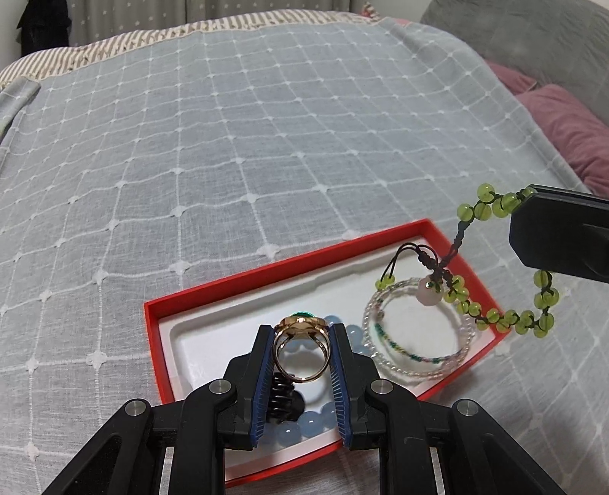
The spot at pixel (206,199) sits 253 mm from the camera.
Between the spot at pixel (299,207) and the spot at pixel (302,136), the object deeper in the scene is the spot at pixel (302,136).
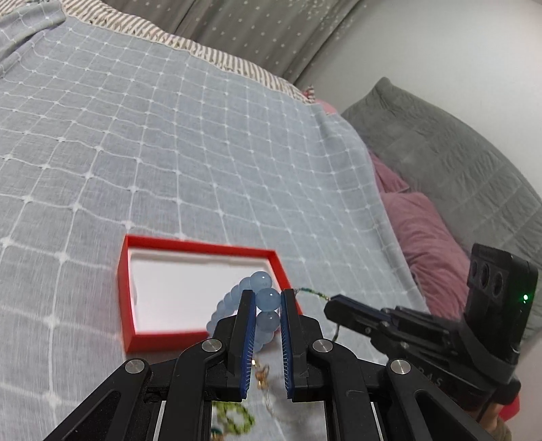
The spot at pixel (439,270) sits 635 mm from the camera.
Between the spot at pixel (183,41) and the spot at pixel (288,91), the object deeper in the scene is the spot at pixel (288,91).
